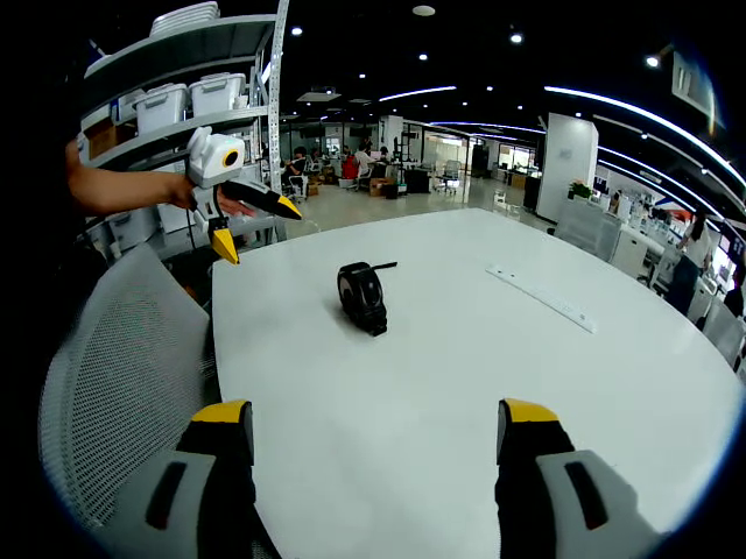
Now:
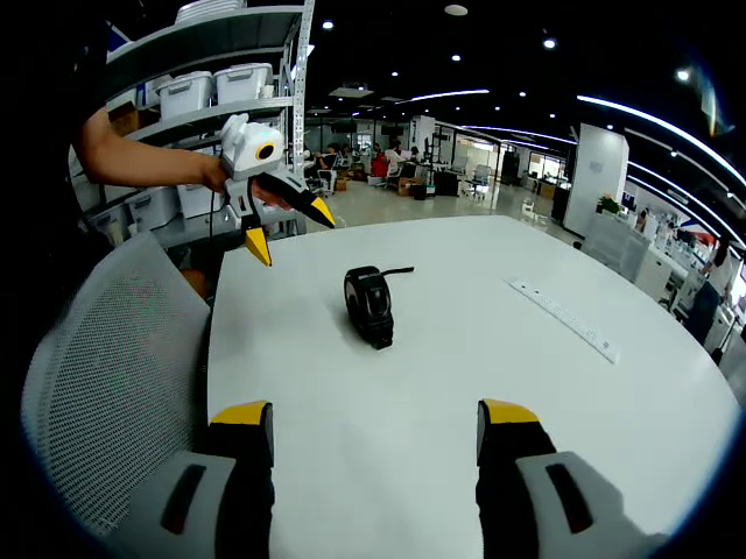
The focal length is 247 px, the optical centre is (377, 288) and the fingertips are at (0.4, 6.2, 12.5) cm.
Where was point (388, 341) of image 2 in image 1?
[383, 328]
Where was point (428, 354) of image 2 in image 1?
[420, 338]
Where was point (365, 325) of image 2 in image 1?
[360, 314]
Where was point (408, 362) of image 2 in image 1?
[402, 350]
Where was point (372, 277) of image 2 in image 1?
[364, 272]
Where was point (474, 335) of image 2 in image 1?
[461, 319]
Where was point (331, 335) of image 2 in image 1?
[327, 328]
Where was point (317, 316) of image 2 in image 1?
[313, 311]
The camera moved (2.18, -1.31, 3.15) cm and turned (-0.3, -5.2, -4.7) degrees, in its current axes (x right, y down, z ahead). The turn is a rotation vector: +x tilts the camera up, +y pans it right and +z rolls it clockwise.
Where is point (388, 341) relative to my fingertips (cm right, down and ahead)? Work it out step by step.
Match in image 1: (383, 328)
Lens distortion: small
Corrected for the turn = (383, 328) rotated by (0.3, 5.2, 4.7) degrees = (402, 328)
Disparity in x = 402 - 388 = 14 px
Pixels from centre = 402 - 377 = 25 px
Depth = (focal length * move right - pixels from centre * move ahead) / disparity = (247 * 2.18 - 25 * 3.15) / 14 = (538.46 - 78.75) / 14 = 459.71 / 14 = 32.8 cm
Right of the camera: about 1.5 cm
Down from the camera: about 7.2 cm
Offset = (right, down, depth) - fingertips = (1.5, 7.2, 32.8) - (0.4, 6.2, 12.5) = (1.1, 1.0, 20.3) cm
Would the fingertips close on that exact spot? no
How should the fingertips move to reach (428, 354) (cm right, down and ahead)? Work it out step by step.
Match in image 1: (420, 338)
Lens distortion: too large to triangulate
Depth: about 31.3 cm
Right of the camera: about 6.7 cm
Down from the camera: about 8.8 cm
Offset = (right, down, depth) - fingertips = (6.7, 8.8, 31.3) - (0.4, 6.2, 12.5) = (6.3, 2.6, 18.8) cm
Would the fingertips close on that exact spot? no
